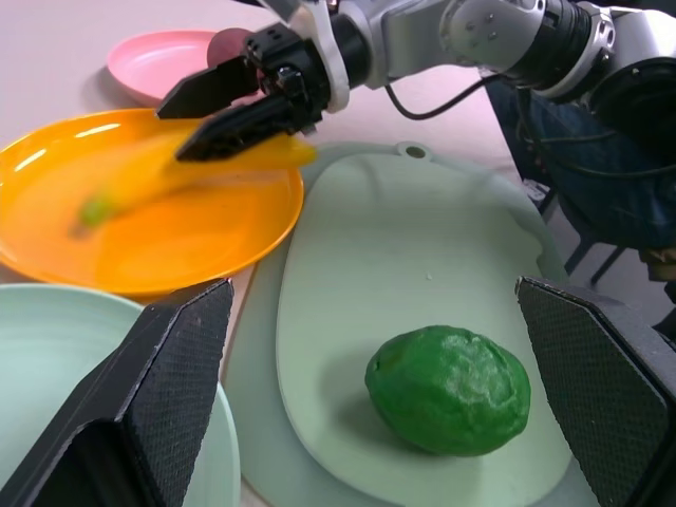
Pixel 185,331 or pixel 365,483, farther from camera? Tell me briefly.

Looking at pixel 185,331 and pixel 365,483, the one further back is pixel 365,483.

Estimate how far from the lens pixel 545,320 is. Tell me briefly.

Pixel 545,320 sits 8.9 centimetres from the camera.

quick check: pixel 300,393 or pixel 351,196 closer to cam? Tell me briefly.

Of pixel 300,393 and pixel 351,196, the lower depth value goes to pixel 300,393.

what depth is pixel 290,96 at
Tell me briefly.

Pixel 290,96 has a depth from the camera of 25.1 centimetres.

